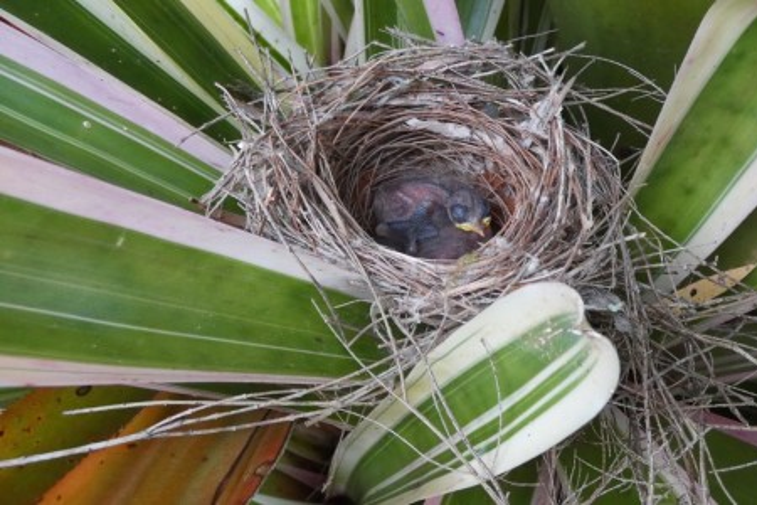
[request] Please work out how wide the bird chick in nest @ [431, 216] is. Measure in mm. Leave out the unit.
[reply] 27
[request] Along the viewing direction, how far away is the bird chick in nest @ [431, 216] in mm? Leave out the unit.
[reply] 405
